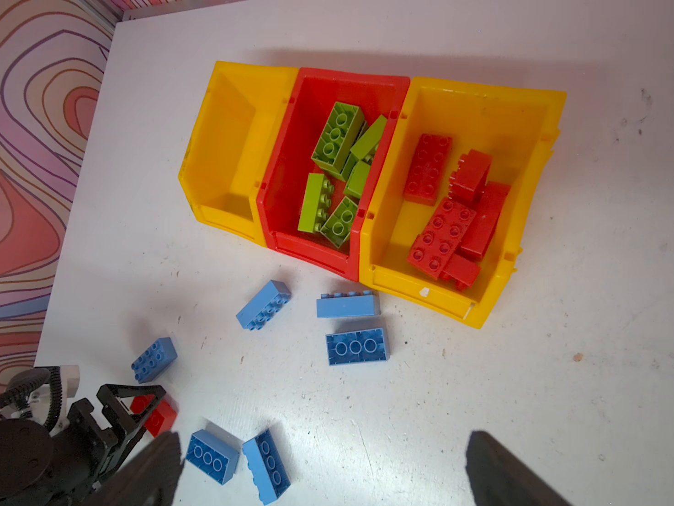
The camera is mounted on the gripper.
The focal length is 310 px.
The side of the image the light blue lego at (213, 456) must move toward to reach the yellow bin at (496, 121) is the right.
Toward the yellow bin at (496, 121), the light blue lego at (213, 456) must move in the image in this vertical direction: up.
